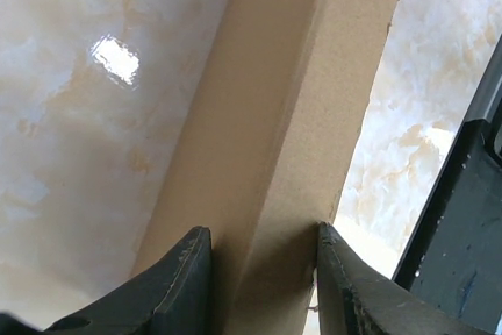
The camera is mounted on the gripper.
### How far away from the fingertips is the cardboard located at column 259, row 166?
1.0 in

